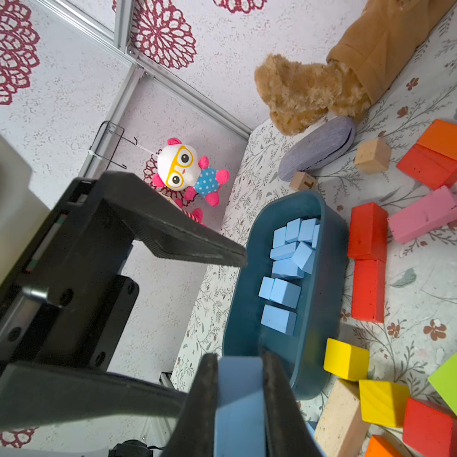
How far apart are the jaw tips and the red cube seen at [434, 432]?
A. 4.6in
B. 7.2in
B. 7.2in
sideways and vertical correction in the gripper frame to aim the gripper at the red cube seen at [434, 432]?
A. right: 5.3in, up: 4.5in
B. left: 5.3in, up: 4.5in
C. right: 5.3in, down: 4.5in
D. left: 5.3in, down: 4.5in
C. right: 5.3in, down: 4.5in
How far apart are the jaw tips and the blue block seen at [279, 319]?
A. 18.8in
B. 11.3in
B. 11.3in
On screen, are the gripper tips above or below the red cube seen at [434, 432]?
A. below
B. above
B. above
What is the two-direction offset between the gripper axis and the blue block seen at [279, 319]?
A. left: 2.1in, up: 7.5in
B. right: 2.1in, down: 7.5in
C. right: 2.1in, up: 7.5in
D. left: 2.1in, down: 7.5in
B. right: 2.1in, down: 7.5in
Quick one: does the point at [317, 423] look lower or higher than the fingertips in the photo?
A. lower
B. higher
A. lower
